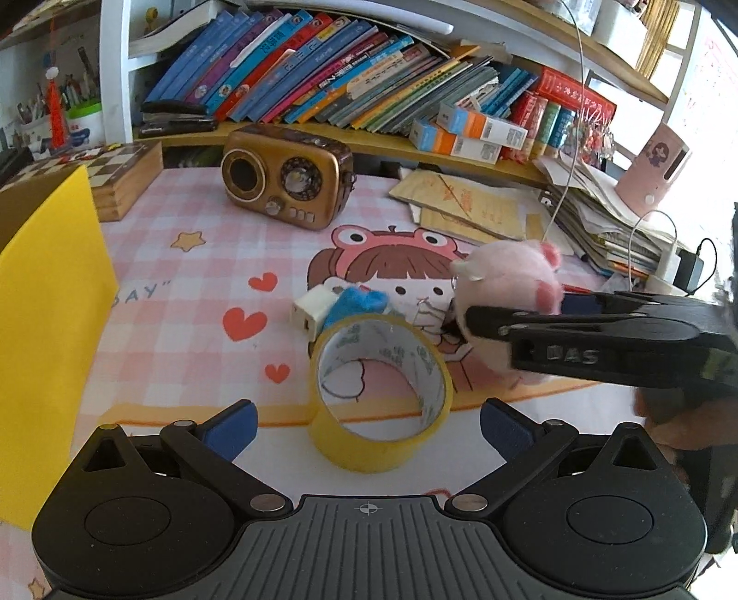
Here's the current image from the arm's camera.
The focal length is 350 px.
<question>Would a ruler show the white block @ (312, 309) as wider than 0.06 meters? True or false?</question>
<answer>false</answer>
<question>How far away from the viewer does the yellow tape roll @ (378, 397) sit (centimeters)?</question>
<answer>~22.9 centimeters</answer>
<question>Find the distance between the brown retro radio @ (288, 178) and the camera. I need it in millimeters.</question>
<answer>~303 millimeters</answer>
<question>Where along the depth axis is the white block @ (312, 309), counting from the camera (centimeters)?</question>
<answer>~23.6 centimeters</answer>
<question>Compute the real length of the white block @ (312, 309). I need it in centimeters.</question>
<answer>~3.7 centimeters</answer>
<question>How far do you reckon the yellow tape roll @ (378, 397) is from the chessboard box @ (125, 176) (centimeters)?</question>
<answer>~36.3 centimeters</answer>
